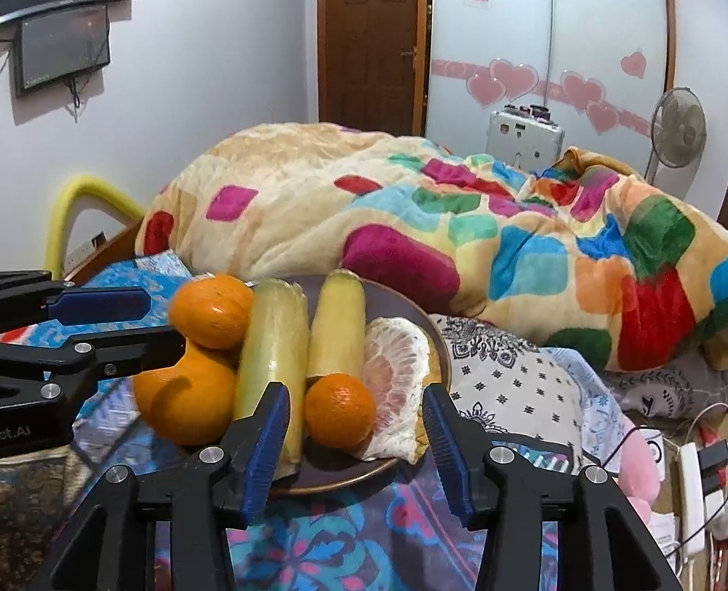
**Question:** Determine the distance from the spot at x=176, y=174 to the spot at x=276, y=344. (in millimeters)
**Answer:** 1648 mm

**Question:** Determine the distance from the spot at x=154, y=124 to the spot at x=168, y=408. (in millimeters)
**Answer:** 1577 mm

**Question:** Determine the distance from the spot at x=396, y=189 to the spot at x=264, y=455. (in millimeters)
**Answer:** 497 mm

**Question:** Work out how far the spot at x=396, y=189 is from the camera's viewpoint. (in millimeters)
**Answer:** 520 mm

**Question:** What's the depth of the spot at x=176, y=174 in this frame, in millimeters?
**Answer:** 1392 mm

